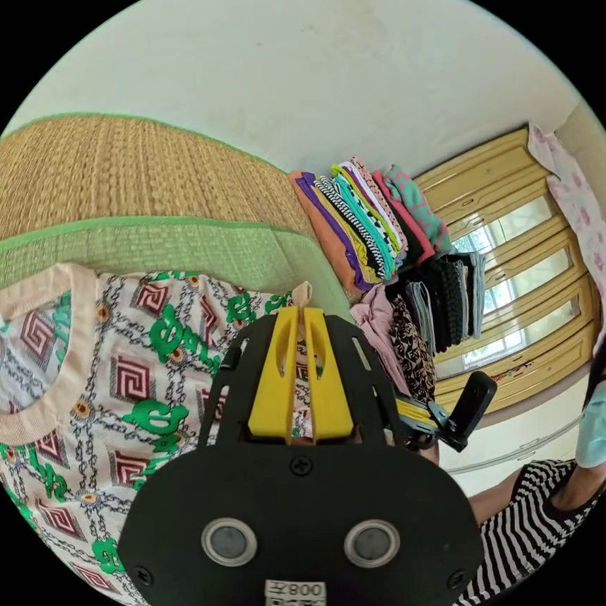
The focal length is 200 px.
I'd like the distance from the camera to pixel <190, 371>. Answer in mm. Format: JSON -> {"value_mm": 142}
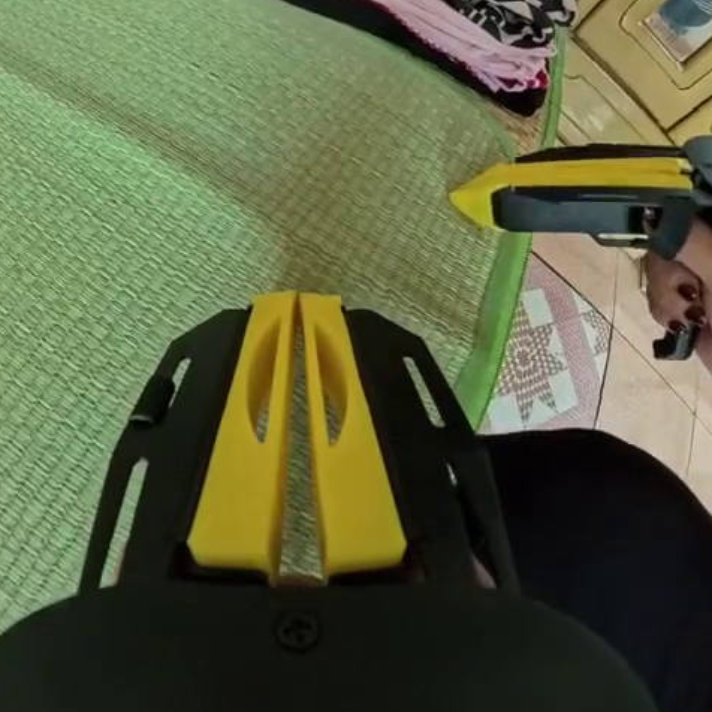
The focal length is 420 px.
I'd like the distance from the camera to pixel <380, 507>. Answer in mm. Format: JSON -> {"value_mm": 72}
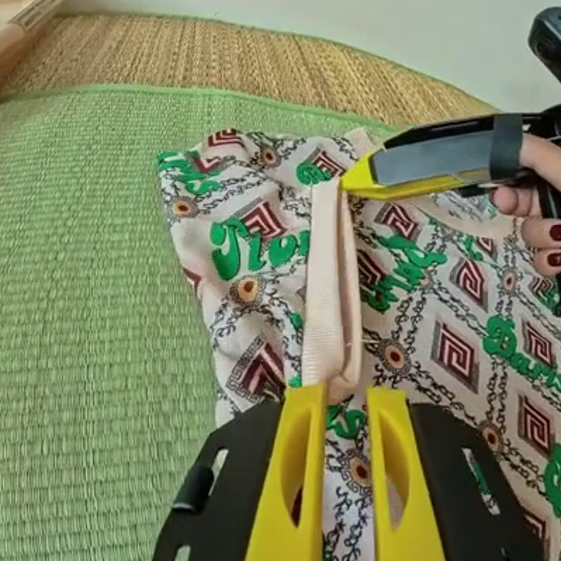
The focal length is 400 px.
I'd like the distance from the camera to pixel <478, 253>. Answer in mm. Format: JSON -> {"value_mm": 308}
